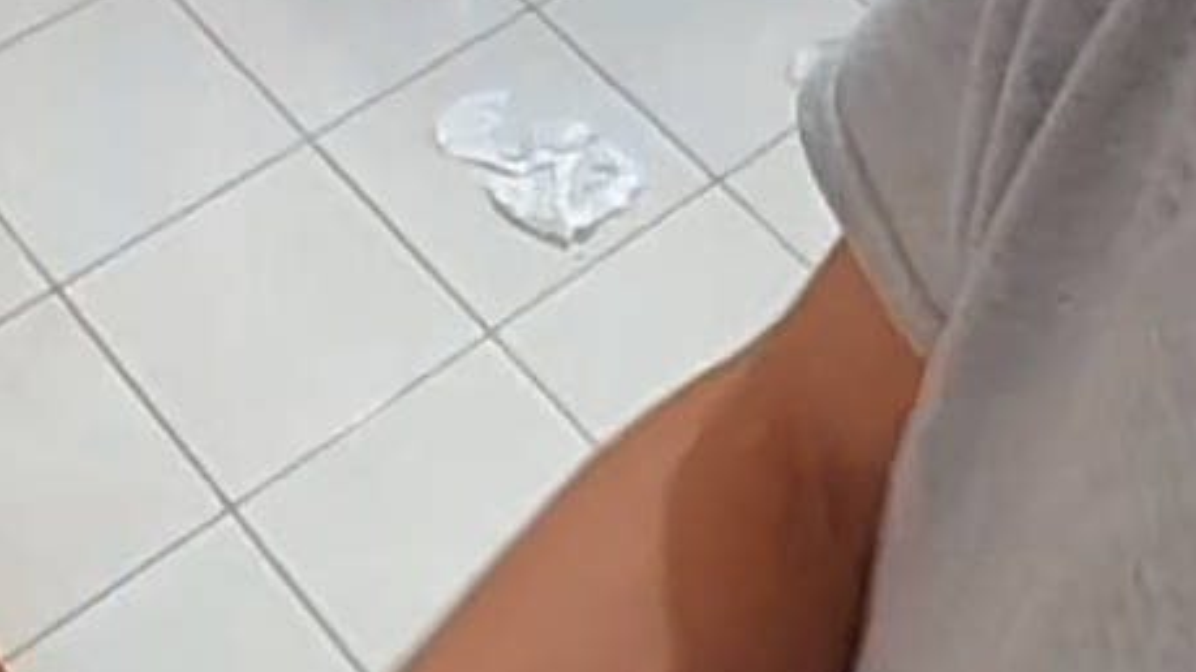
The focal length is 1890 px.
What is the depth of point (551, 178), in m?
1.884
